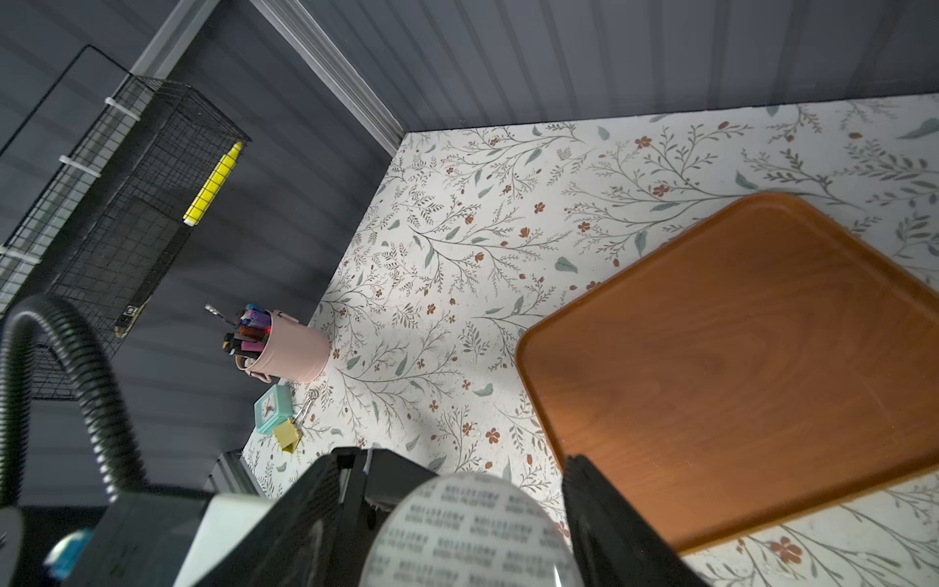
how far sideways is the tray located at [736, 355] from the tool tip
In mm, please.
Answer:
245 mm right
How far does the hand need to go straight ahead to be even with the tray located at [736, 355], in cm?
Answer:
17.3 cm
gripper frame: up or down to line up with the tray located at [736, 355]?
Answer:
down
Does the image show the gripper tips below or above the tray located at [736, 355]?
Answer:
below
